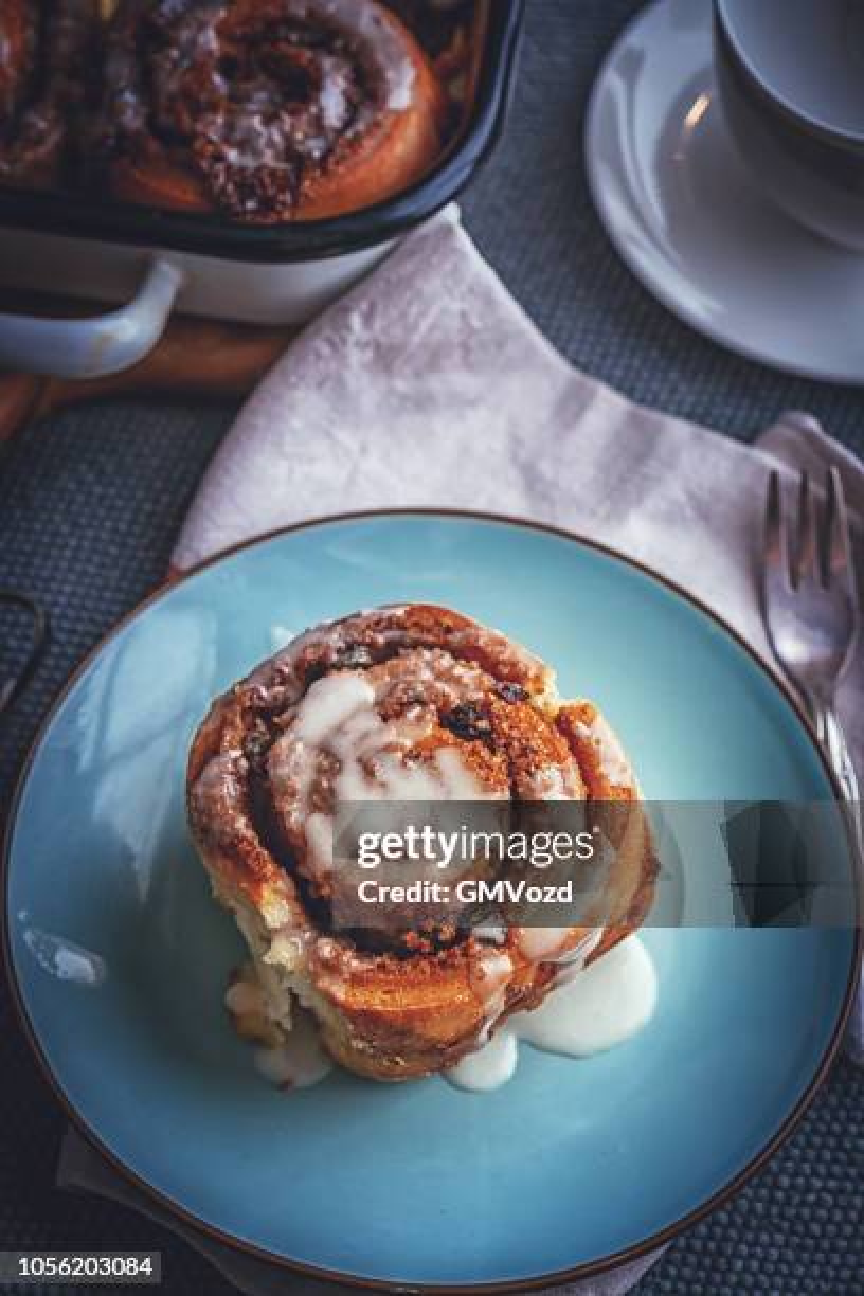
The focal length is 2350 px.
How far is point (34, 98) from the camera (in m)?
0.604
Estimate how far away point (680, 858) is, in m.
0.529
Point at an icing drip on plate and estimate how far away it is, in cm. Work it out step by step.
Location: (570, 1017)
Endpoints: (454, 1085), (653, 970)
Apparent size = √((653 - 454)² + (1085 - 970)²) = 230 px
True size ≈ 5.0 cm
Depth = focal length × true size / apparent size = 2350 × 5.0 / 230 = 51.1 cm
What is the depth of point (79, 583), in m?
0.583
